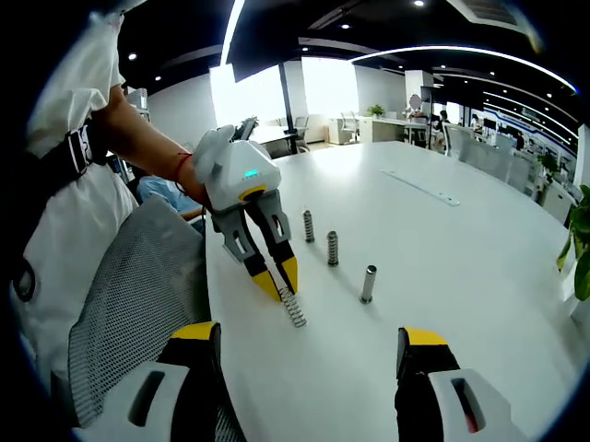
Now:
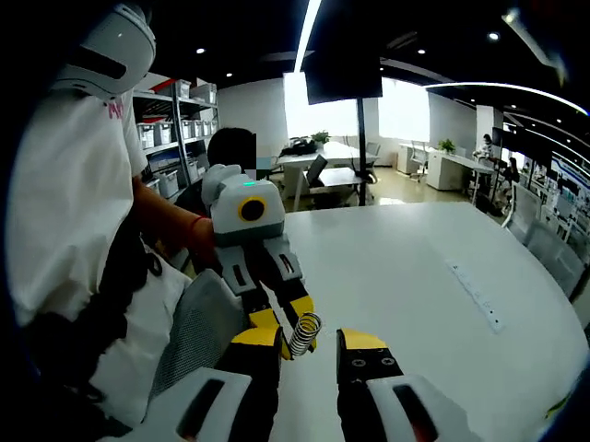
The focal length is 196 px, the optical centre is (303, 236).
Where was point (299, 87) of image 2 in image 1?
[226, 79]
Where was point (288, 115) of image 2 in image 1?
[216, 107]
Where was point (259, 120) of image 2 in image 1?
[189, 116]
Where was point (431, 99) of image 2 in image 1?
[358, 72]
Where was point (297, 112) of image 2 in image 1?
[225, 103]
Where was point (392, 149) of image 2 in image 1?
[322, 123]
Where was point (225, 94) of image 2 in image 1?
[155, 98]
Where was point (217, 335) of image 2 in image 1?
[166, 248]
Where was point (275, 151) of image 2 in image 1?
hidden
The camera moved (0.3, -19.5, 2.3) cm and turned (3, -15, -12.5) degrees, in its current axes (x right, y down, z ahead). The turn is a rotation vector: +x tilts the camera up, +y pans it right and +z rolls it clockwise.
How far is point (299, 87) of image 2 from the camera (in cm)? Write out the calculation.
In image 1: (226, 79)
Lens distortion: too large to triangulate
Depth: about 328.4 cm
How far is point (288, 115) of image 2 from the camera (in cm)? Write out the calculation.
In image 1: (216, 107)
Lens distortion: too large to triangulate
Depth: about 363.0 cm
